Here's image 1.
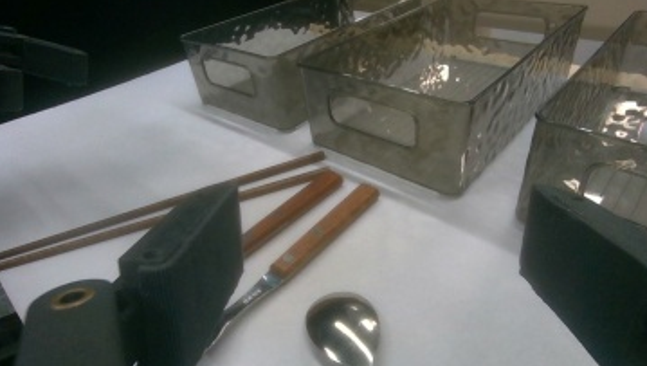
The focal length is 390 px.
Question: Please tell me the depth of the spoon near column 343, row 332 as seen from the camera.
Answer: approximately 203 millimeters

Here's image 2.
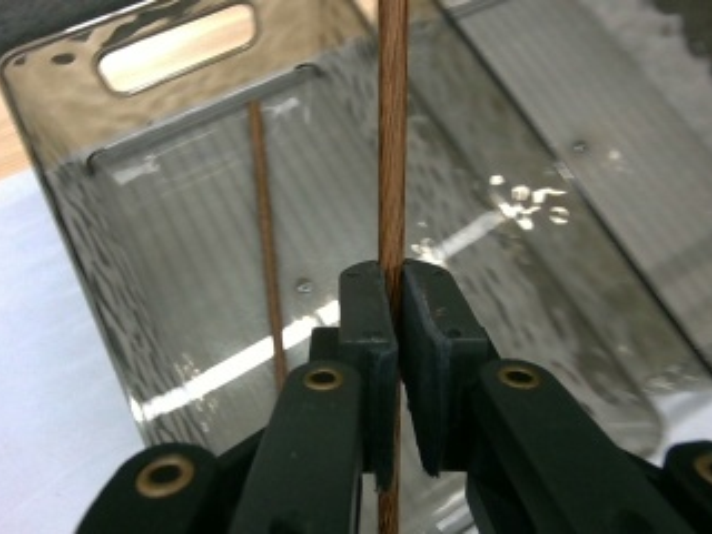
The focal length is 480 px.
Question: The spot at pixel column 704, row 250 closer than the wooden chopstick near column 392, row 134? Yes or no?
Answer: no

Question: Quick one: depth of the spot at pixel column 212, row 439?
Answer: approximately 223 millimeters

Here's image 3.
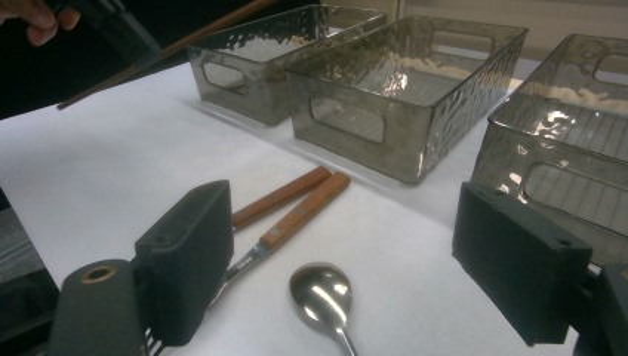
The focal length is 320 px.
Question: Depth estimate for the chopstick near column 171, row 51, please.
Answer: approximately 295 millimeters

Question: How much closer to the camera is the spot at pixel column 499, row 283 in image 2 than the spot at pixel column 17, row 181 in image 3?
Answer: 64 millimeters

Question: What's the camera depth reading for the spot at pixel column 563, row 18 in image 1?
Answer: approximately 389 millimeters

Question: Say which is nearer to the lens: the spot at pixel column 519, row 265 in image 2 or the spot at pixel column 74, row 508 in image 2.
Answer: the spot at pixel column 74, row 508 in image 2

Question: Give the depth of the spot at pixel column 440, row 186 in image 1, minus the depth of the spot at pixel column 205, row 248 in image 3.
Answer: 205 millimeters

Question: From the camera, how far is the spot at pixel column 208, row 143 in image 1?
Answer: approximately 390 millimeters

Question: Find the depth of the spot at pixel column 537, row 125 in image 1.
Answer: approximately 210 millimeters

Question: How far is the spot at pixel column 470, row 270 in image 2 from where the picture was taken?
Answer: approximately 258 millimeters

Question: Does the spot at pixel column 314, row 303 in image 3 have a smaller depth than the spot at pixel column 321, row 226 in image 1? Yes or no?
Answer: yes

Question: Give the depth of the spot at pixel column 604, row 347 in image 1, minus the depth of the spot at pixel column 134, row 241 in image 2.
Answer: -196 millimeters

